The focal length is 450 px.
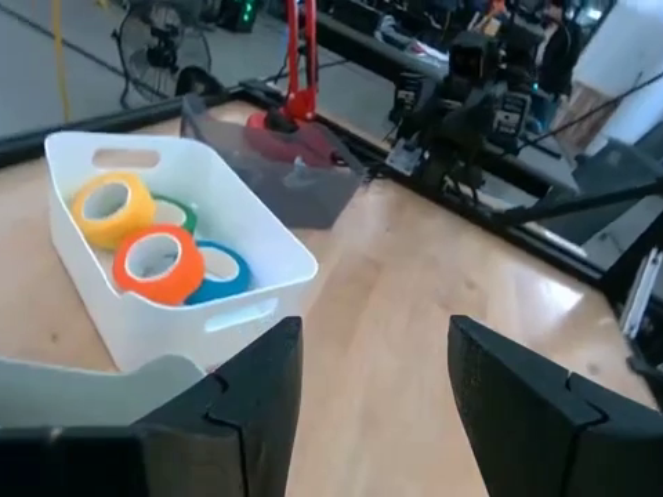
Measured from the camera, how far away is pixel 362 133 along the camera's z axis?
2.843 ft

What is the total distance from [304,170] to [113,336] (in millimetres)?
259

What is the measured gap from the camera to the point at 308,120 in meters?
0.680

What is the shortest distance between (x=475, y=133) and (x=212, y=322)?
0.444 m

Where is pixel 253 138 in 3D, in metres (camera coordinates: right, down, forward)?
(-0.099, -0.139, 0.566)

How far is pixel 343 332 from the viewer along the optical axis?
41.1cm

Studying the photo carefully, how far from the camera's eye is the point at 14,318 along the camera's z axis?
11.38 inches

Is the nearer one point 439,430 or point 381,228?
point 439,430

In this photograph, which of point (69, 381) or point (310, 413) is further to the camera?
point (310, 413)

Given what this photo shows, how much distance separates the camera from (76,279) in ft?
1.046

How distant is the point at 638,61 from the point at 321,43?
4.922m

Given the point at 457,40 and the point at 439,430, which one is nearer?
the point at 439,430

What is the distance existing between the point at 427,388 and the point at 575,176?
94.7cm

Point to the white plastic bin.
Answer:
(279, 282)

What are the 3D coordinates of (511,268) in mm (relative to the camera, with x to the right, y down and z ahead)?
(276, 31, 683)

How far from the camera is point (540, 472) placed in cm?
6.7

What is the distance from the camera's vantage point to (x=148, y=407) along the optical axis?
0.776ft

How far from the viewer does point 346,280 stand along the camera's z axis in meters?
0.479
